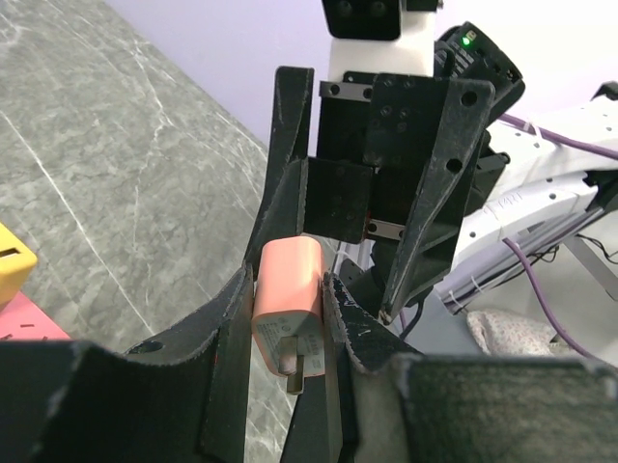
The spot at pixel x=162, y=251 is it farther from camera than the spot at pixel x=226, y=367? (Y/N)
Y
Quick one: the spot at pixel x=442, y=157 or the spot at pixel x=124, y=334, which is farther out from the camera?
Comparing how far the spot at pixel x=124, y=334 and the spot at pixel x=442, y=157 are from the camera, the farther is the spot at pixel x=124, y=334.
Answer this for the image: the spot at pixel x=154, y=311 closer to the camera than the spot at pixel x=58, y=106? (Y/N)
Y
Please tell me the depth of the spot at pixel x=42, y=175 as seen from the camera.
Relative to the camera, the spot at pixel x=42, y=175 sits at a depth of 340 millimetres.
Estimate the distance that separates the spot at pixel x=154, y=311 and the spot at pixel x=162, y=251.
distance from the spot at pixel x=154, y=311 to the spot at pixel x=162, y=251 is roughly 72 millimetres
